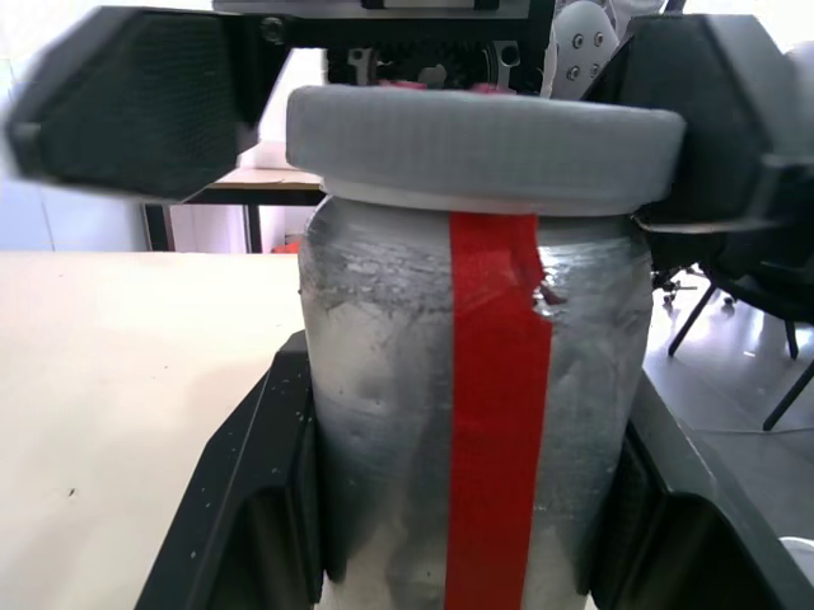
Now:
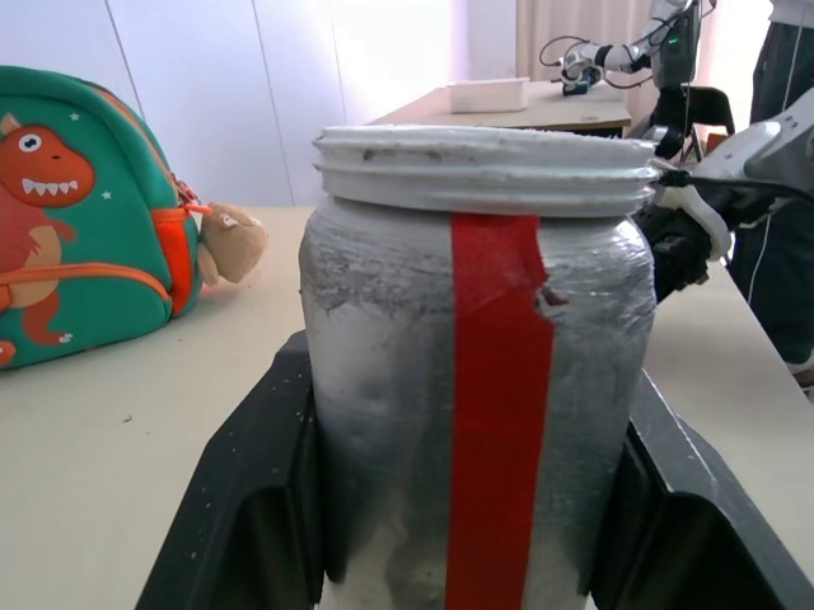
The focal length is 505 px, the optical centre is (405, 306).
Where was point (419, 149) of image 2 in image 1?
moved
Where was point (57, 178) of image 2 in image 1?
out of view
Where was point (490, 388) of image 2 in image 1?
on the gripper
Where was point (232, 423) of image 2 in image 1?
on the gripper
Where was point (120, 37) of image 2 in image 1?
out of view
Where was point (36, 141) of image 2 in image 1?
out of view
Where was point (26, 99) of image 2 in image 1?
out of view
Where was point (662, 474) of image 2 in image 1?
on the gripper
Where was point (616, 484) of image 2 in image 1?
on the gripper
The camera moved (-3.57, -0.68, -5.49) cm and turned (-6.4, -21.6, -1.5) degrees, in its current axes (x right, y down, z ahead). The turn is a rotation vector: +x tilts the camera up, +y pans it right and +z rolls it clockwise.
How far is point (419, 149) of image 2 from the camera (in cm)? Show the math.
In image 1: it moved, so can't triangulate
Estimated depth: about 5.5 cm
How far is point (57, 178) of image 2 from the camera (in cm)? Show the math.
In image 1: out of view, so can't triangulate
Estimated depth: about 44.7 cm
